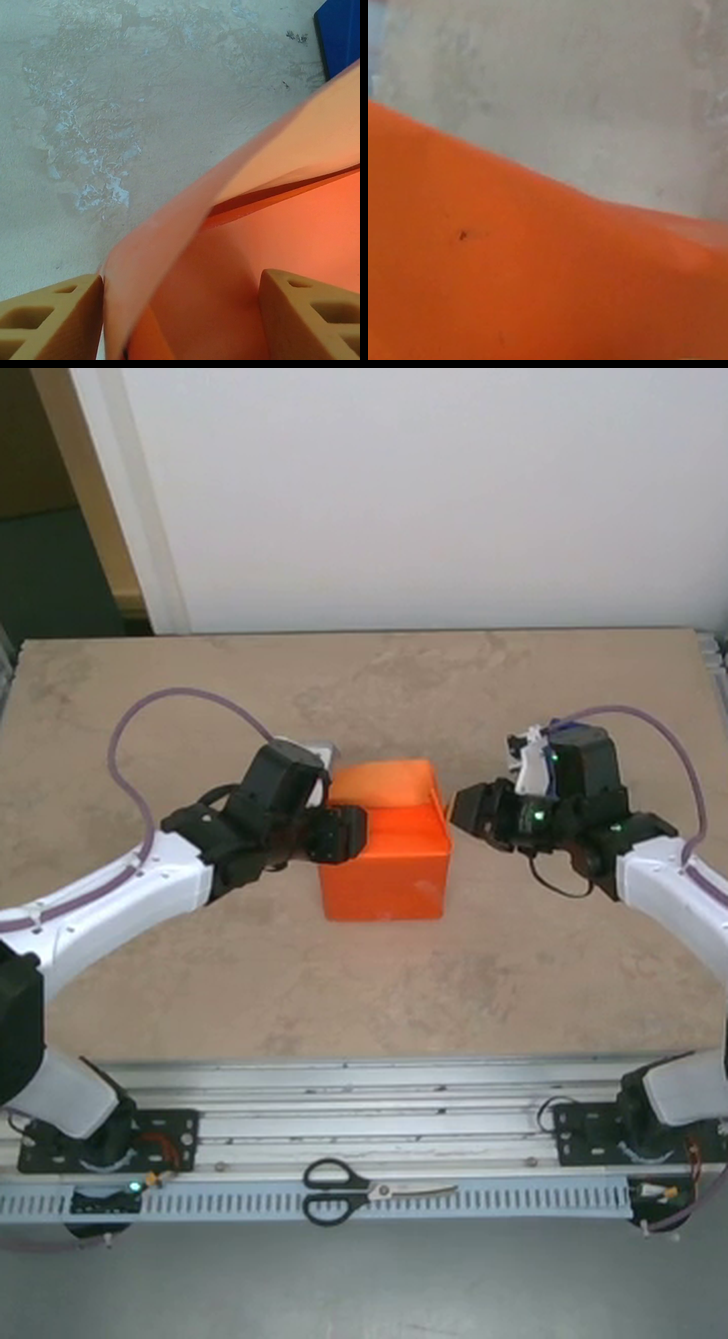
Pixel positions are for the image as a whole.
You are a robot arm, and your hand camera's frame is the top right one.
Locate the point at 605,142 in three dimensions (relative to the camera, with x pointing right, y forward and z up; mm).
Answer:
(33, 369, 21)

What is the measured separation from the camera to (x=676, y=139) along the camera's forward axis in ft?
1.049

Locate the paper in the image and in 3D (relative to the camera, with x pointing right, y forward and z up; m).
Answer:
(510, 259), at (-0.005, 0.099, -0.012)

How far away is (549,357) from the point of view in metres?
0.099

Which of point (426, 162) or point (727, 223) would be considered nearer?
point (426, 162)

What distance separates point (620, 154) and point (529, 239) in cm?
26.0

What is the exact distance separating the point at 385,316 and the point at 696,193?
0.228 meters

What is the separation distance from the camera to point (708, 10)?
309 mm

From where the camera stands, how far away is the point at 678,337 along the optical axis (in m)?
0.107

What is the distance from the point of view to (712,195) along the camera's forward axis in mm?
296

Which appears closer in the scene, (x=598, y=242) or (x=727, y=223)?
(x=598, y=242)

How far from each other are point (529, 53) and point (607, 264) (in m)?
0.364

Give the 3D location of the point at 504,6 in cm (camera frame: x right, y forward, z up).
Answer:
(-3.1, 49.3, 12.9)

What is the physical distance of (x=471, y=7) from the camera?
0.540 meters

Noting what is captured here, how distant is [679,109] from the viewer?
0.320 meters

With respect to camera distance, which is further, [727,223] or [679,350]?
[727,223]

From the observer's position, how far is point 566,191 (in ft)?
0.345
